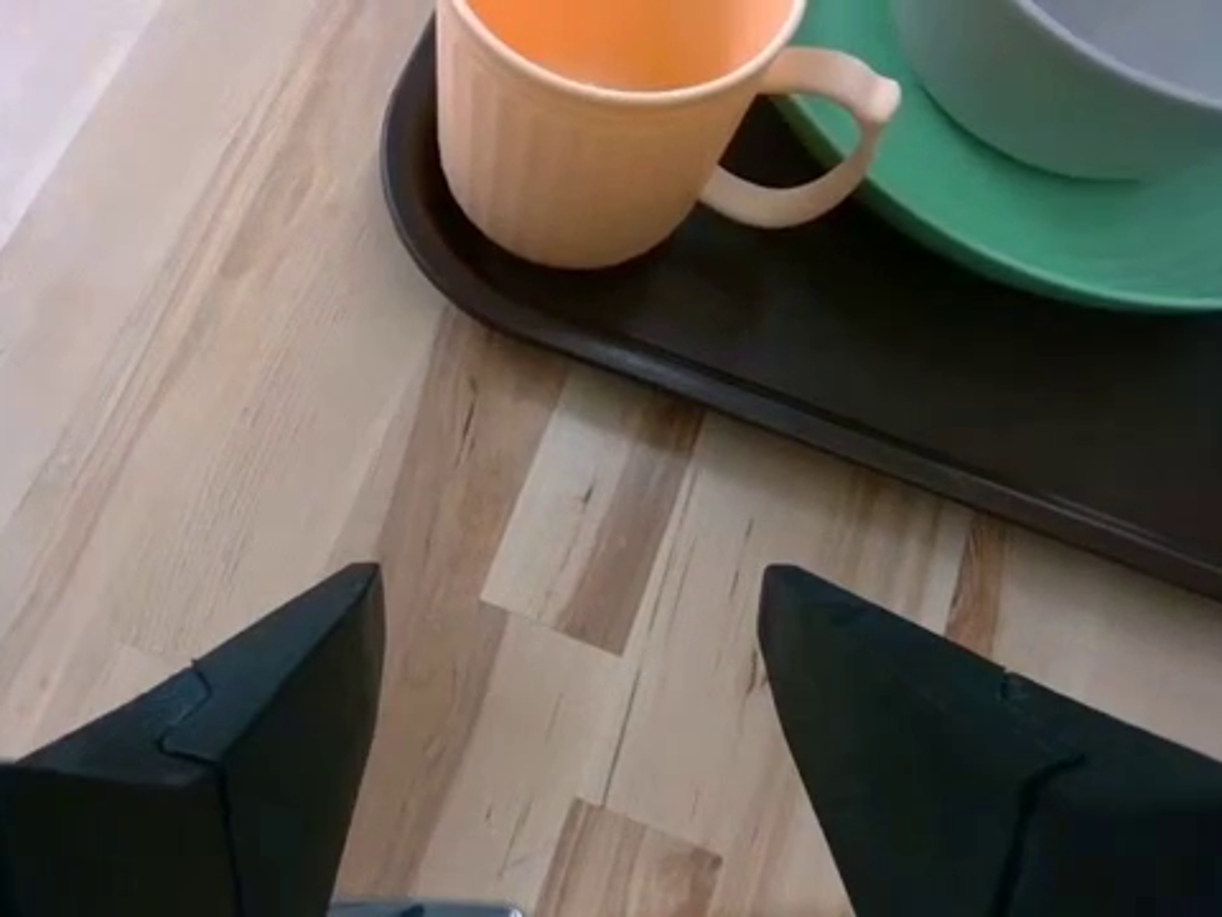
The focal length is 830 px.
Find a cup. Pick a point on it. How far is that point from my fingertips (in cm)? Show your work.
Where the fingertips would meet: at (587, 609), depth ≈ 11.0 cm
Cup: at (596, 90), depth ≈ 17.7 cm
Forward = object depth − fingertip depth = 17.7 − 11.0 = 6.7 cm
Right of the fingertips ≈ 0.8 cm
Down from the fingertips ≈ -10.0 cm
Distance = √(forward² + right² + down²) = √(6.7² + 0.8² + (-10.0)²) = 12.1 cm
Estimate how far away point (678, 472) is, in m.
0.25
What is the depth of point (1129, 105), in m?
0.22
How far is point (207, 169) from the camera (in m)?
0.27
